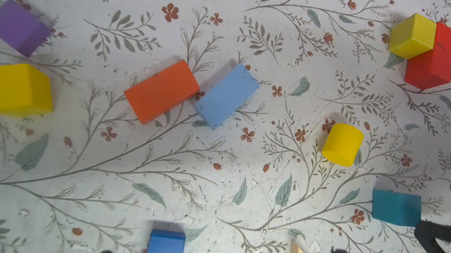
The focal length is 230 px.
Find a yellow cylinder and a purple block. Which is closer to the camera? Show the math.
Yellow cylinder: at (344, 141), depth ~ 21.7 cm
Purple block: at (12, 24), depth ~ 18.1 cm
Compare the depths: 18.1 < 21.7
Closer to the camera: purple block
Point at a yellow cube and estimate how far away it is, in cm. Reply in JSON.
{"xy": [17, 85], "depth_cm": 16.5}
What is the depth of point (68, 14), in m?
0.204
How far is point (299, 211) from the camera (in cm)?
23.1
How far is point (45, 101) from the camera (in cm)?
18.6
